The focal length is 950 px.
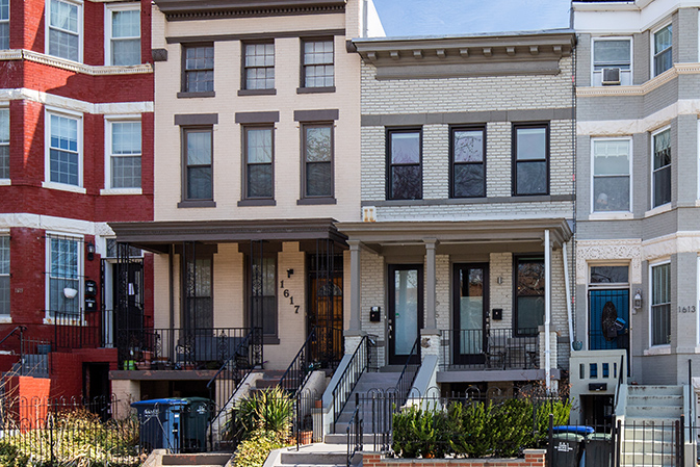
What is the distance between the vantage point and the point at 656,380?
19751mm

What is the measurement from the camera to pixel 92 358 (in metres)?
22.0

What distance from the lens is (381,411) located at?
1774cm

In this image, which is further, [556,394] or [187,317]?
[187,317]

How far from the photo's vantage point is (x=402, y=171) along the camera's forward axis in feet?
73.0

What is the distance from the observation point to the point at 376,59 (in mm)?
22107

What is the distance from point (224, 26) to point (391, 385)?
9596 mm

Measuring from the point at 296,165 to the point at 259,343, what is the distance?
4246 millimetres

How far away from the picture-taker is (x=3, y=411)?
18878mm

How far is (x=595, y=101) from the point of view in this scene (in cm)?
2133

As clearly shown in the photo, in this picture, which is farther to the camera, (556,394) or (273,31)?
(273,31)

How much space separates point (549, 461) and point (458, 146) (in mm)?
9872

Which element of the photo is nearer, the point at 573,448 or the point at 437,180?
the point at 573,448

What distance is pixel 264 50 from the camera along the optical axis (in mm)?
23050

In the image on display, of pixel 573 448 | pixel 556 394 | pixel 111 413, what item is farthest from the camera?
pixel 111 413

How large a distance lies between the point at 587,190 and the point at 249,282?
8124 mm

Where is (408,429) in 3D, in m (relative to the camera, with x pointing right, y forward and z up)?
(0.88, 14.24, -2.95)

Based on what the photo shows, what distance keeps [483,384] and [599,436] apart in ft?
19.5

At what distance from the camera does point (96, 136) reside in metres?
23.4

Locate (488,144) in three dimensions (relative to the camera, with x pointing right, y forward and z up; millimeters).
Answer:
(3183, 21779, 2058)

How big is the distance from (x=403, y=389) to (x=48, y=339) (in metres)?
8.69

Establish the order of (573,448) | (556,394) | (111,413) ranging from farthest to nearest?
1. (111,413)
2. (556,394)
3. (573,448)

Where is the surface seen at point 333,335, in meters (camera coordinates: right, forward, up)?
(-0.38, 22.11, -2.37)
